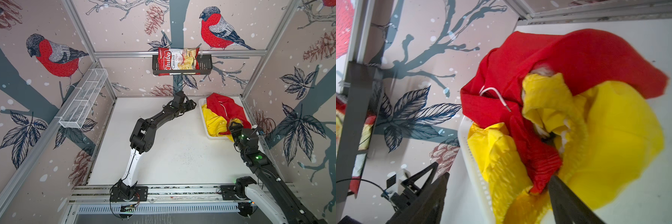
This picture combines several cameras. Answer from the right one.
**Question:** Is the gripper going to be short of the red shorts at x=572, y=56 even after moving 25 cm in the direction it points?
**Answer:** Nope.

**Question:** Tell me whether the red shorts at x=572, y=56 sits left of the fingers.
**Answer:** Nope.

